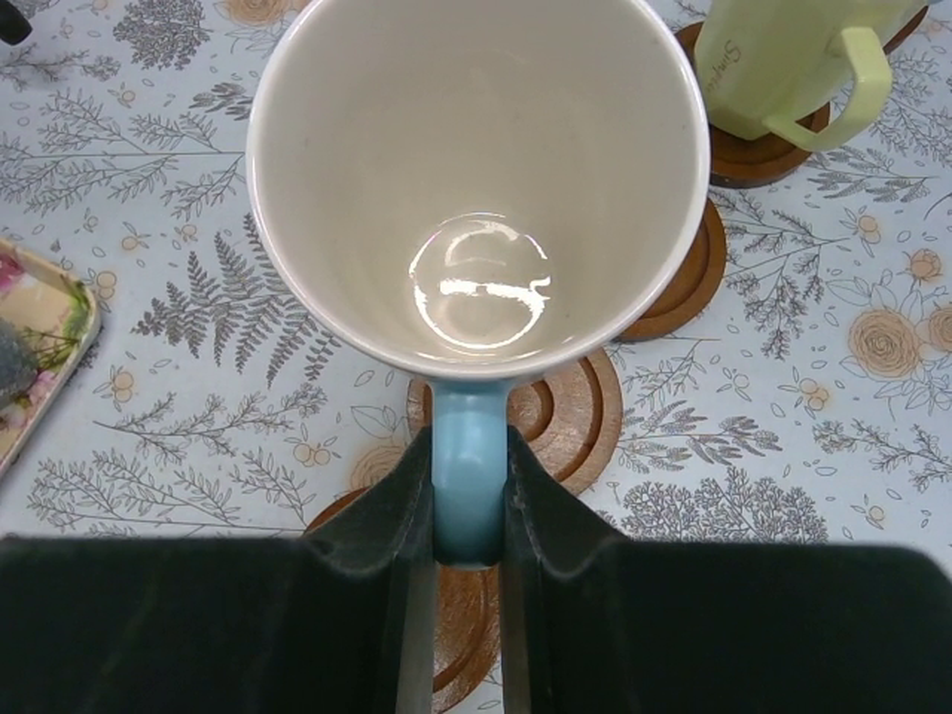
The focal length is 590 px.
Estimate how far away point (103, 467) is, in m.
0.298
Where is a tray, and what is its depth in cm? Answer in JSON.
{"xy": [51, 308], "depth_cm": 31.4}
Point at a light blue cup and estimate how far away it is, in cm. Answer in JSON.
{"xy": [478, 171], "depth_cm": 15.2}
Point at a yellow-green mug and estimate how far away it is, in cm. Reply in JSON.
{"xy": [771, 58], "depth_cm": 26.7}
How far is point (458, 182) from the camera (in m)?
0.154
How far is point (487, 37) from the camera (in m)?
0.122
